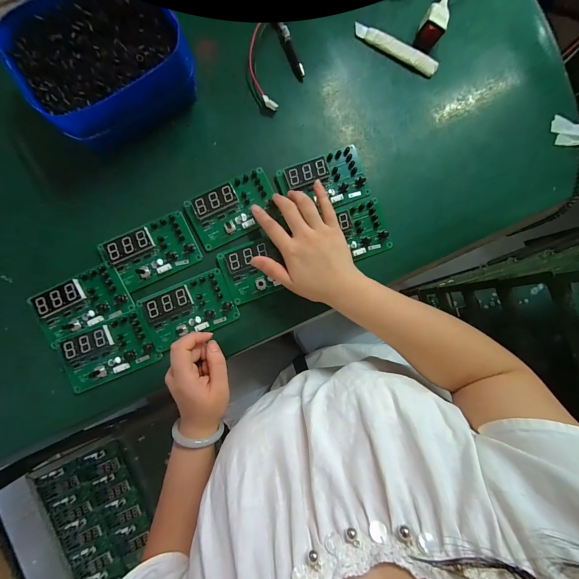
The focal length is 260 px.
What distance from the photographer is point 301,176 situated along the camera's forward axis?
366 millimetres

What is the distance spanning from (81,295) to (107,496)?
77.2cm

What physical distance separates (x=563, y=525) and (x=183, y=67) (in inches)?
20.89

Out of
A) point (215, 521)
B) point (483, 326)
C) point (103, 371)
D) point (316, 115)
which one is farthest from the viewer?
point (483, 326)

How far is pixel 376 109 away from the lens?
39.4 cm

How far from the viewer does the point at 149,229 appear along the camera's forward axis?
360 millimetres

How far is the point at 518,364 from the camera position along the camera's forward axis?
0.298m

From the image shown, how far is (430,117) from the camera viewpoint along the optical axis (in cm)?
39.5

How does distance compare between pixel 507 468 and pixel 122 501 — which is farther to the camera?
pixel 122 501

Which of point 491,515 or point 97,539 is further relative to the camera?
point 97,539

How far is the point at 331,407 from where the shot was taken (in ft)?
0.865

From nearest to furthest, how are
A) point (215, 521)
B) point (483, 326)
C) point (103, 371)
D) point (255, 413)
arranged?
point (215, 521)
point (255, 413)
point (103, 371)
point (483, 326)

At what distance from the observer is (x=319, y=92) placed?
15.35 inches

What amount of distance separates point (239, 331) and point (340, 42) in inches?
17.87

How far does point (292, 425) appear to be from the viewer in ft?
0.865

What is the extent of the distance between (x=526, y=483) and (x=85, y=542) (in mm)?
1127

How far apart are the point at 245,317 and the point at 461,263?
3.369 feet

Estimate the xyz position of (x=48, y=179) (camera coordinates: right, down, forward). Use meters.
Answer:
(-0.344, -0.157, 0.376)

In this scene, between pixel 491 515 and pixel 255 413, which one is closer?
pixel 491 515

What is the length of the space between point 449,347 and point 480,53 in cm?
44.4

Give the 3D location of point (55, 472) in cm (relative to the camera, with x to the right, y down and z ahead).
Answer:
(-69.1, 54.2, 78.0)

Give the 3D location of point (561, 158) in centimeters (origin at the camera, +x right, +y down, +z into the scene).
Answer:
(41.5, -20.0, 40.2)

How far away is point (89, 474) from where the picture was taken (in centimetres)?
78.3
